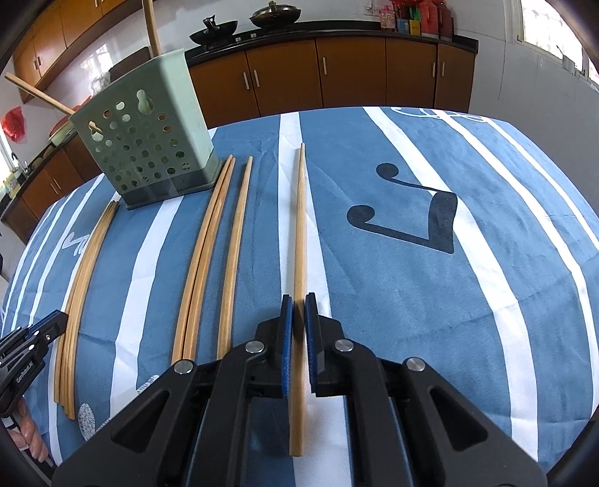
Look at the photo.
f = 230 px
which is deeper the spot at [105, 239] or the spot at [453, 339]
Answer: Looks like the spot at [105, 239].
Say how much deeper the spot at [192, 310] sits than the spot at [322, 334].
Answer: Around 4.4 centimeters deeper.
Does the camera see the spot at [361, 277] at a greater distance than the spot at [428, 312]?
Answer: Yes.
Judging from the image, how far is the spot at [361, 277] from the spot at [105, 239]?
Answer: I get 27.5 centimeters.
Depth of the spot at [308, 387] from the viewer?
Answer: The camera is 10.1 centimeters from the spot at [308, 387].
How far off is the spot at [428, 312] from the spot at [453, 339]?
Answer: About 2.4 centimeters.
